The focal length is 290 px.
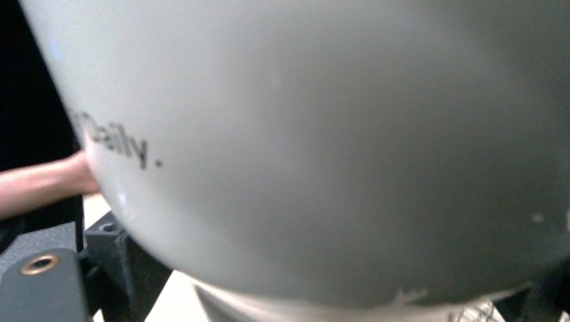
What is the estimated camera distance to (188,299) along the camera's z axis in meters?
0.25

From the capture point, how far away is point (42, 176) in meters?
0.38

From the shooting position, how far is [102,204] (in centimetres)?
38.6

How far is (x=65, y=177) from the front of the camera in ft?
1.24

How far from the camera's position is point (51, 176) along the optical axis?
375 mm

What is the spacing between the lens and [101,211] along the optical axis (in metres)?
0.37
